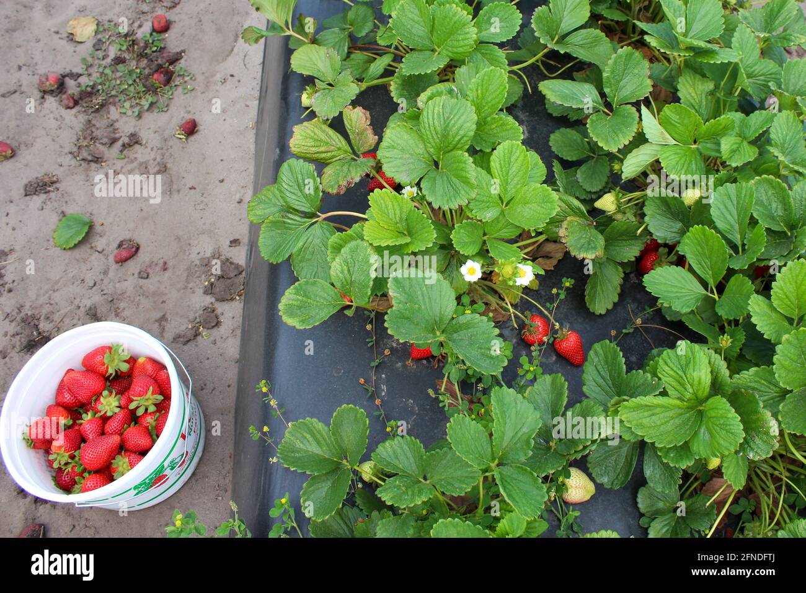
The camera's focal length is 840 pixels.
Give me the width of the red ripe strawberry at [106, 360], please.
roughly 30 mm
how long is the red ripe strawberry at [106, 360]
Roughly 47 mm.
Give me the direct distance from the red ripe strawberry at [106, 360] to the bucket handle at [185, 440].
Around 110 mm.
